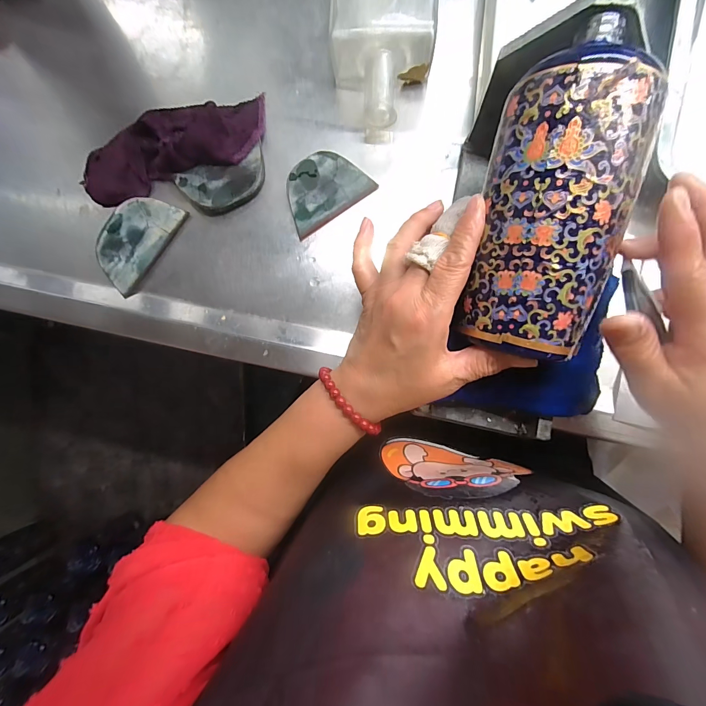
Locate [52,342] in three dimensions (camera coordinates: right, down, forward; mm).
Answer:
(-804, -28, 933)

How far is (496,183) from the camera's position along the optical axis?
208mm

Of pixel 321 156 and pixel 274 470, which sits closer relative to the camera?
pixel 274 470

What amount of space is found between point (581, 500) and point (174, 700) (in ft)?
0.80

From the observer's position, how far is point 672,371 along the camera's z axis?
19.4cm

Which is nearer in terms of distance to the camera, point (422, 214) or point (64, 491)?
point (422, 214)

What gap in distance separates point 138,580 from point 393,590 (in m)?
0.16

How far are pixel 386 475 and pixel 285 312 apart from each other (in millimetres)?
168

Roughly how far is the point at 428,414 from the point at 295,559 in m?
0.14

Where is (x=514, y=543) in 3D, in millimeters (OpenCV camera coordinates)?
(93, 110, 201)

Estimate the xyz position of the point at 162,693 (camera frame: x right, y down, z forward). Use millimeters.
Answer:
(-85, 151, 155)

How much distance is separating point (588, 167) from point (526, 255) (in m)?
0.05

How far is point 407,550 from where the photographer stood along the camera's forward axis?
0.20 metres

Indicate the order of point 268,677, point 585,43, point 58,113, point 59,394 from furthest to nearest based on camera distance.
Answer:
1. point 59,394
2. point 58,113
3. point 585,43
4. point 268,677

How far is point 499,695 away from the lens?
0.13 metres

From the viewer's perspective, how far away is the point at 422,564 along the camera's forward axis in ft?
0.62

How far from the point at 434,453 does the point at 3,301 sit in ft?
1.49

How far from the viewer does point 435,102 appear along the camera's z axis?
334mm

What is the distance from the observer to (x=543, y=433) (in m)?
0.27

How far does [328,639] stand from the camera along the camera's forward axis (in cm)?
15.7

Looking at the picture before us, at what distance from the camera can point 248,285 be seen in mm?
327

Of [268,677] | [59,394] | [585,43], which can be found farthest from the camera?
[59,394]

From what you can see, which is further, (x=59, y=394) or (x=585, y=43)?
(x=59, y=394)
